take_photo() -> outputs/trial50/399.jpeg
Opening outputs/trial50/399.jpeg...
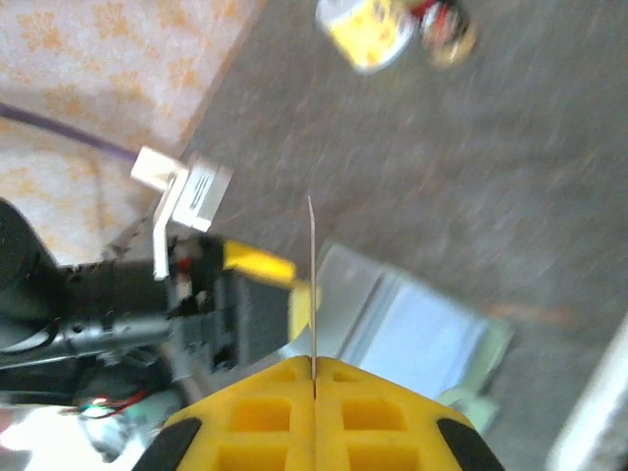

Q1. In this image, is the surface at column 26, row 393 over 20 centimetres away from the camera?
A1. Yep

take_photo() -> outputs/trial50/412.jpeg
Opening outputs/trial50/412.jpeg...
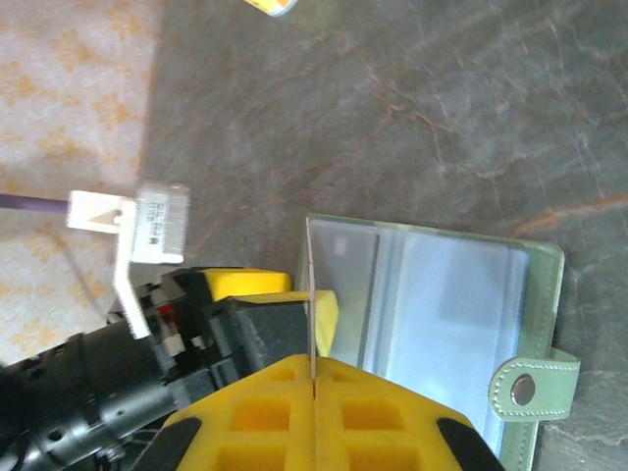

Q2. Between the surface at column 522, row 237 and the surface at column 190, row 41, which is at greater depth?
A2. The surface at column 190, row 41.

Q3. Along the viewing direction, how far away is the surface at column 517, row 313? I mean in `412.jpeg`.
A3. 15.8 centimetres.

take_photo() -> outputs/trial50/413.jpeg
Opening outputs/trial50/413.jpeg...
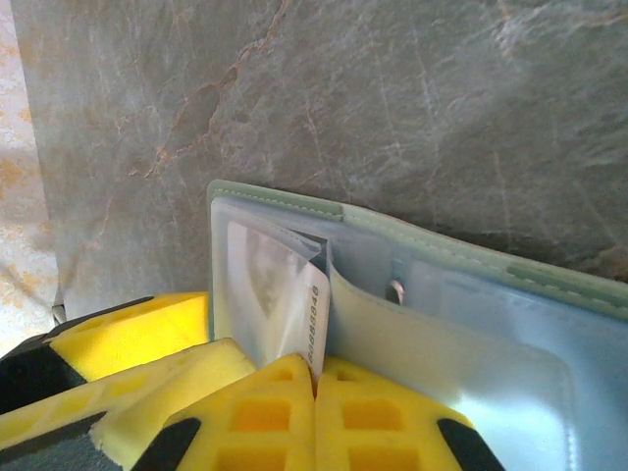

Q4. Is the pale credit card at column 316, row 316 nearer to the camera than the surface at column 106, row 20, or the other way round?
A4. The pale credit card at column 316, row 316, it seems.

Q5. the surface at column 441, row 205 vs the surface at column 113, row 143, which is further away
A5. the surface at column 113, row 143

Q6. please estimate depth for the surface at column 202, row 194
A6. Roughly 15.1 centimetres.

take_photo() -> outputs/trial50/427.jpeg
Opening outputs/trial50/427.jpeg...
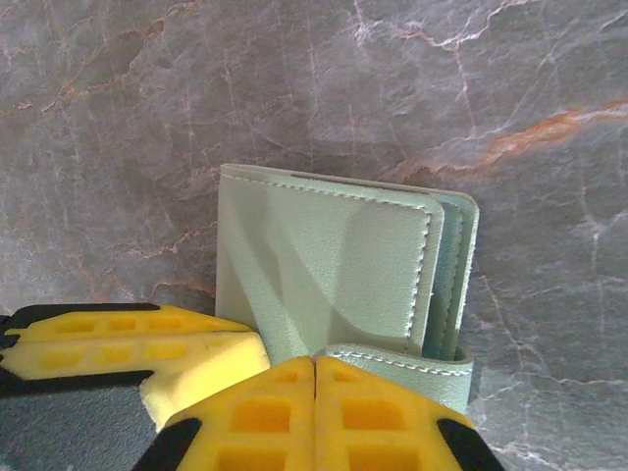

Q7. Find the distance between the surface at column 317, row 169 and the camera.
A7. Maybe 12.1 centimetres.

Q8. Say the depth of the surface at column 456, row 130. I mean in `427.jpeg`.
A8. Looks like 9.9 centimetres.

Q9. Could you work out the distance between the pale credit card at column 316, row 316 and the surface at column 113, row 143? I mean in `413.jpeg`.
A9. Approximately 19.2 centimetres.

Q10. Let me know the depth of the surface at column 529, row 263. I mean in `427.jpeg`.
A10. Roughly 9.5 centimetres.

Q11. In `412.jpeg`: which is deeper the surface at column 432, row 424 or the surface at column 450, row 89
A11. The surface at column 450, row 89.

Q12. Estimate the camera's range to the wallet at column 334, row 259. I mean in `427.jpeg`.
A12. Around 10.1 centimetres.

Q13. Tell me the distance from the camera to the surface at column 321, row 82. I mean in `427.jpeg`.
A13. I'd say 11.7 centimetres.

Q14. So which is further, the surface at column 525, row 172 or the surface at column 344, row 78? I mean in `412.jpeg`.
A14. The surface at column 344, row 78 is deeper.

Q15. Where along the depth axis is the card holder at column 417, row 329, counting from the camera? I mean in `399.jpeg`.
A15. Its depth is about 24.2 centimetres.

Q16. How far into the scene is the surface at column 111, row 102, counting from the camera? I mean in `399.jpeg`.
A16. Around 60.5 centimetres.

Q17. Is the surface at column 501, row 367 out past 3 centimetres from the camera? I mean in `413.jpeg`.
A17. Yep

